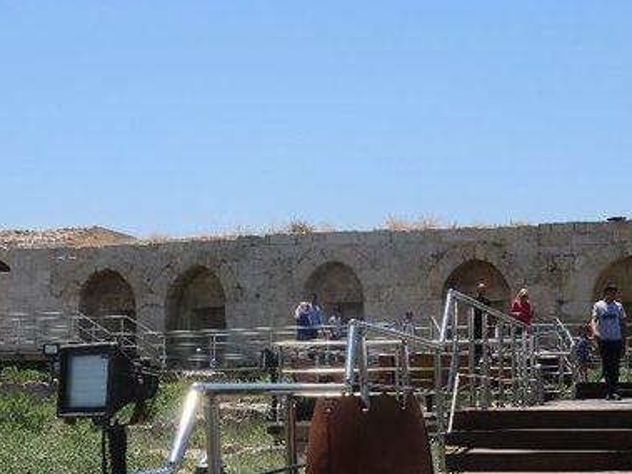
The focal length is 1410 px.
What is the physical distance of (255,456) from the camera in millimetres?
14670

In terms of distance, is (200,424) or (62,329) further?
(62,329)

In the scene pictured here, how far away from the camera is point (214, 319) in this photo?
34412 millimetres

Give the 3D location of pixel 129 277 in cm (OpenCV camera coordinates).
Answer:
(-444, 97, 3360)

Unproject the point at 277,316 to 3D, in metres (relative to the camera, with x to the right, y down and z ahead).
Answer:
(-0.86, 1.78, 31.81)

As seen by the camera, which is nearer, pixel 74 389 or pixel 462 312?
pixel 74 389

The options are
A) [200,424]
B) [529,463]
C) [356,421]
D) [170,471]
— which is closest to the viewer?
[170,471]

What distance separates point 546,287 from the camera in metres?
29.7

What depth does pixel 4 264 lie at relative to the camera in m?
37.9

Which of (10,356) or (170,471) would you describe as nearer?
(170,471)

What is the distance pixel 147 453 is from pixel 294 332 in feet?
50.3

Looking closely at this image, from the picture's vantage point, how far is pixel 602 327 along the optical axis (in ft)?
52.2

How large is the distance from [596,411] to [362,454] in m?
4.98

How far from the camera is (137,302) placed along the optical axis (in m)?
33.5

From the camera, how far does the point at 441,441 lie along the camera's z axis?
34.5 ft

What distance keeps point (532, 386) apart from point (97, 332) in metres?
20.1

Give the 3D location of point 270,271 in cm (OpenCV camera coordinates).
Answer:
(-102, 78, 3206)

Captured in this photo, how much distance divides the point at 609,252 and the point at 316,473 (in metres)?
23.5

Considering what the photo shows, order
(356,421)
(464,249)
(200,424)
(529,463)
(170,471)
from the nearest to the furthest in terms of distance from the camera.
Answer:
(170,471), (356,421), (529,463), (200,424), (464,249)

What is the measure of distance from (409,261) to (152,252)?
6.39 m

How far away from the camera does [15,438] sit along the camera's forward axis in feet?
54.4

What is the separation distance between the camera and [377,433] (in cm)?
661

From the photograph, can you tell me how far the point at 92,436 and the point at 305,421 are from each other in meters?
2.88
